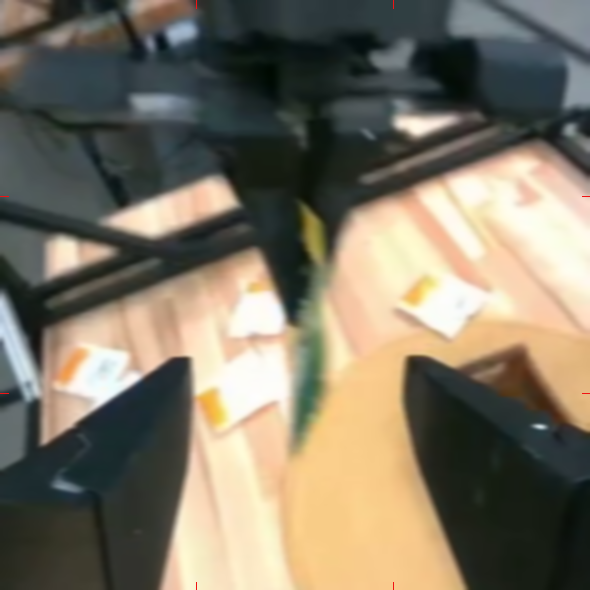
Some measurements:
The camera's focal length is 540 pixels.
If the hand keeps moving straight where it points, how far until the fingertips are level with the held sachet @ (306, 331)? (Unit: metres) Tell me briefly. Along the tool axis, the held sachet @ (306, 331) sits beyond the tool tip by 0.077 m.
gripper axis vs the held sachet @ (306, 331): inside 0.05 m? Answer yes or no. Yes.
